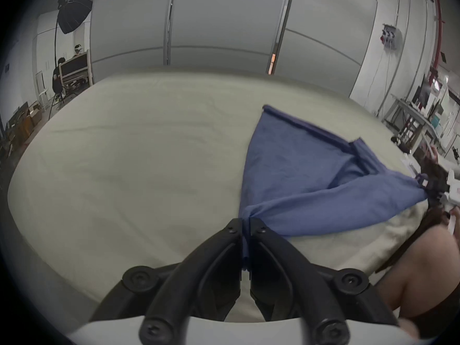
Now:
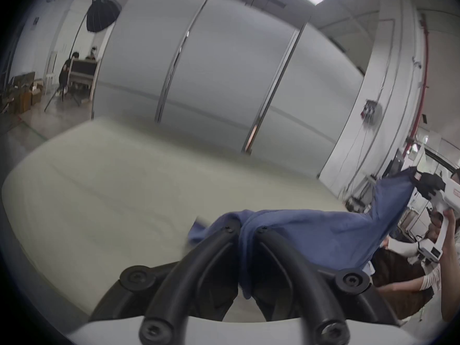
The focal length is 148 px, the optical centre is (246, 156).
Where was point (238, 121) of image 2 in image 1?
[255, 49]
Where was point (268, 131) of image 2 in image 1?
[290, 55]
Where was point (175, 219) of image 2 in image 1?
[220, 127]
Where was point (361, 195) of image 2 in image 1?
[393, 119]
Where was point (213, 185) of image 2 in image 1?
[253, 96]
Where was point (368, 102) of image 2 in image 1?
[386, 26]
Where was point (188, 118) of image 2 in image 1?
[201, 57]
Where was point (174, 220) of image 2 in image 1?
[219, 128]
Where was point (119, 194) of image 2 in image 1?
[139, 121]
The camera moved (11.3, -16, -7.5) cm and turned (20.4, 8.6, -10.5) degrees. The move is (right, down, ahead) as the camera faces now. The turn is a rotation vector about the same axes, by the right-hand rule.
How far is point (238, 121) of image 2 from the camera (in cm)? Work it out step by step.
Match in image 1: (255, 49)
Lens distortion: too large to triangulate
Estimated depth ≈ 150.3 cm
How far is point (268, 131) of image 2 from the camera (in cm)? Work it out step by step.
Match in image 1: (290, 55)
Lens distortion: too large to triangulate
Estimated depth ≈ 159.9 cm
